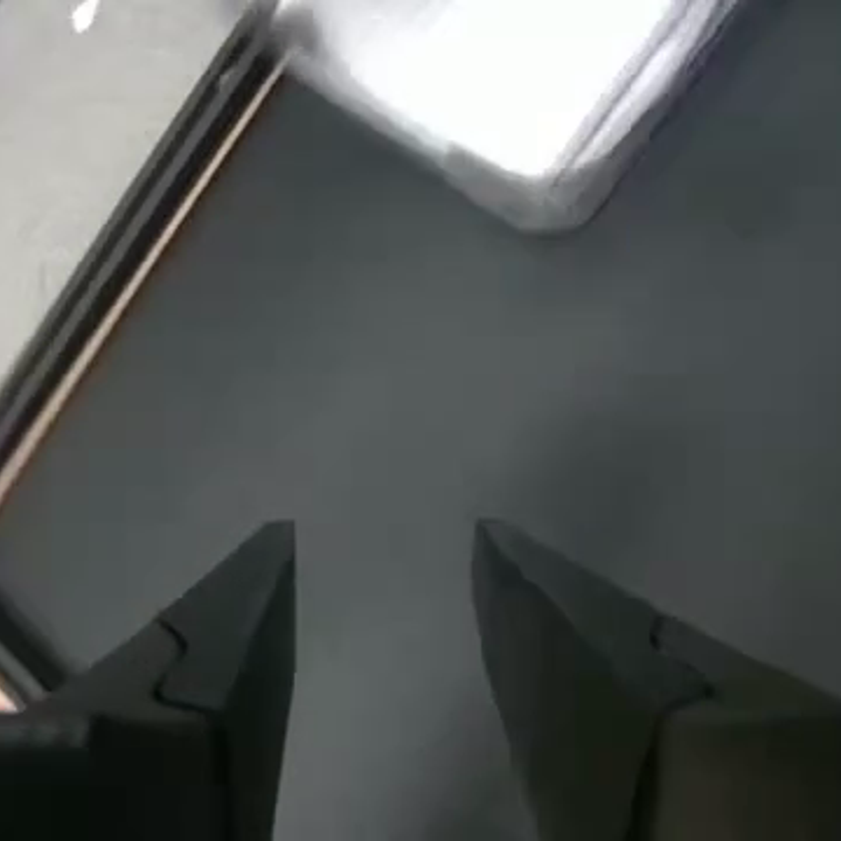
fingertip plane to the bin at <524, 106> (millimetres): 255
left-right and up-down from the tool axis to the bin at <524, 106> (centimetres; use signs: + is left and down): -7.7, -7.5
